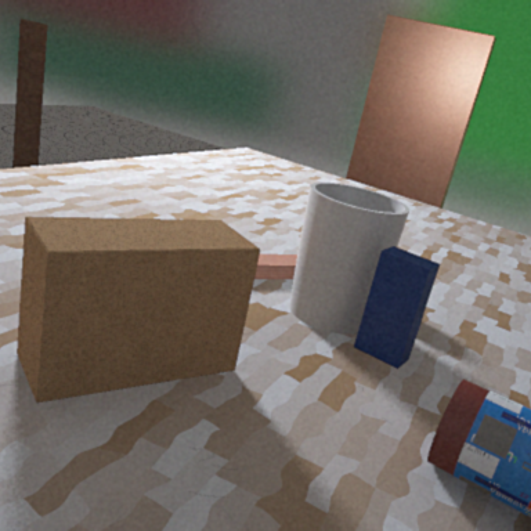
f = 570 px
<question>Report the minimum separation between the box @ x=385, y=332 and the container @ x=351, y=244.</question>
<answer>0.6cm.</answer>
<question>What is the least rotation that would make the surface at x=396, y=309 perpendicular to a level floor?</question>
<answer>0°.</answer>
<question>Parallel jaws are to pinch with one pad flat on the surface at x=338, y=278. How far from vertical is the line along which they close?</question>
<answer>86°.</answer>
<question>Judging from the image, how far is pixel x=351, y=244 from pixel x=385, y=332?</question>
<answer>6.8cm.</answer>
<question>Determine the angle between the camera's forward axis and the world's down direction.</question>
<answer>70°.</answer>
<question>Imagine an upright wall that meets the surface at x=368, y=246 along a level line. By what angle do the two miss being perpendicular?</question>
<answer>87°.</answer>
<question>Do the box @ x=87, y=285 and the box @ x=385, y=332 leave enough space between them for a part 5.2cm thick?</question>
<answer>Yes.</answer>
